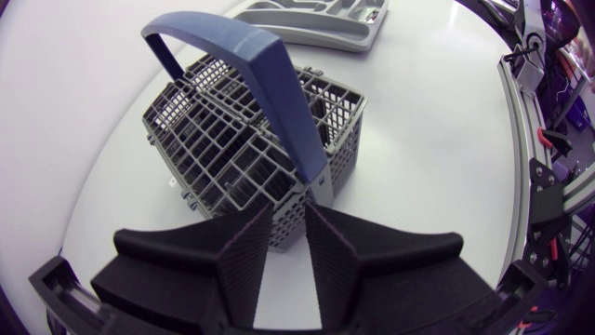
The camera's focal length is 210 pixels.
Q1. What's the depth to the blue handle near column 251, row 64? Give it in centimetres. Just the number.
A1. 6.7

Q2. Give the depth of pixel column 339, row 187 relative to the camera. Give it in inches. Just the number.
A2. 9.5

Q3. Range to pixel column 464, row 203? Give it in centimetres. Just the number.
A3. 19.1

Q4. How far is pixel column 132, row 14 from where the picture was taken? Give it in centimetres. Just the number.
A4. 37.8

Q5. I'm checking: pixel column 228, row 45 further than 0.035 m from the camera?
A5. Yes

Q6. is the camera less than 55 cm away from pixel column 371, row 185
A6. Yes

